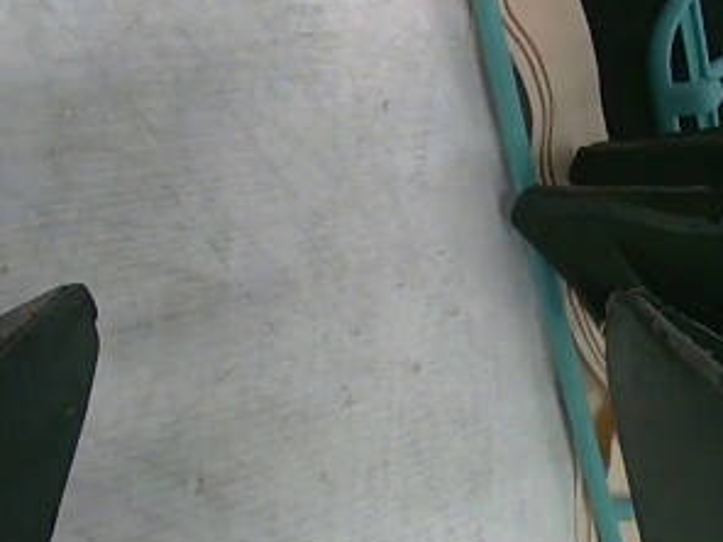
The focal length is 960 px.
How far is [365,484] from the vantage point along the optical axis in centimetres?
26.8

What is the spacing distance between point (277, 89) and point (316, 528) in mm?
116

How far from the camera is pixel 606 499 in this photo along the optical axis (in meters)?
0.330

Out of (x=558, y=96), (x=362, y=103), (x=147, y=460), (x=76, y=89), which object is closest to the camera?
(x=76, y=89)

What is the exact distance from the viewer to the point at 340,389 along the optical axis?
0.847 ft

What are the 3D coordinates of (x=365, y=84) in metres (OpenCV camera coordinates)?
(0.001, -0.049, 0.248)

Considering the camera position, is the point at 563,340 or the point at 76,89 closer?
the point at 76,89

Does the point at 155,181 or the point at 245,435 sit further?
the point at 245,435

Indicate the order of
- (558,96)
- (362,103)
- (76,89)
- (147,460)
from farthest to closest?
(558,96)
(362,103)
(147,460)
(76,89)

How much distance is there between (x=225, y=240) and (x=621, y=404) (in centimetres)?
11.5

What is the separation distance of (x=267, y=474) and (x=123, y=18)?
4.61 inches

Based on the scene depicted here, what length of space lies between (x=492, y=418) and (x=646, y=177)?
3.41 inches

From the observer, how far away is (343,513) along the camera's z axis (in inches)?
10.43

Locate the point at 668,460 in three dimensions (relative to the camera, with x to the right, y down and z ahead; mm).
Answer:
(38, 23, 119)

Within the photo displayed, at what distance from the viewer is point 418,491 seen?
0.922 ft

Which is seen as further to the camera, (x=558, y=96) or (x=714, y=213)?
(x=558, y=96)

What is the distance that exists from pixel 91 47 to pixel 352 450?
126mm

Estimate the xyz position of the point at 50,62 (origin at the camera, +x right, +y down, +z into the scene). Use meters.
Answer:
(-0.064, -0.043, 0.197)

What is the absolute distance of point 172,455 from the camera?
0.229 meters

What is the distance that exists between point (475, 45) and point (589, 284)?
0.075 meters

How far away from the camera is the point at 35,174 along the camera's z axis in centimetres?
19.9

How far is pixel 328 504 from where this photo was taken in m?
0.261

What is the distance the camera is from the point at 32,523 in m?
0.128
